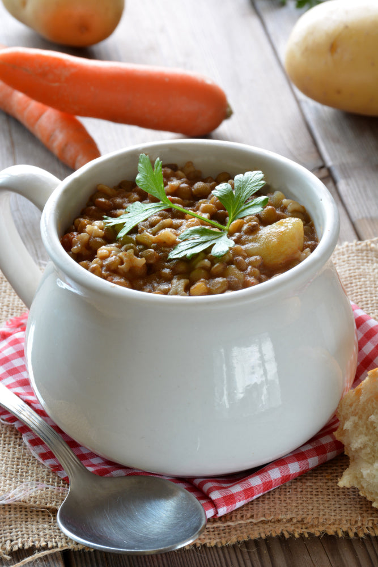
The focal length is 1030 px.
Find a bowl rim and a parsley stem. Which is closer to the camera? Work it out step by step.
Bowl rim: pixel (165, 301), depth ≈ 35.4 cm
Parsley stem: pixel (199, 216), depth ≈ 39.5 cm
Compare the depths: 35.4 < 39.5
Closer to the camera: bowl rim
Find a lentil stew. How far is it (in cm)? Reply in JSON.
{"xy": [163, 229], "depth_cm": 40.0}
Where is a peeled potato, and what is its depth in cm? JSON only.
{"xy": [277, 242], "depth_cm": 38.7}
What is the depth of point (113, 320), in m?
0.365
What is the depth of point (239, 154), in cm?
42.9
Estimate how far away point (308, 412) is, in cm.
38.5
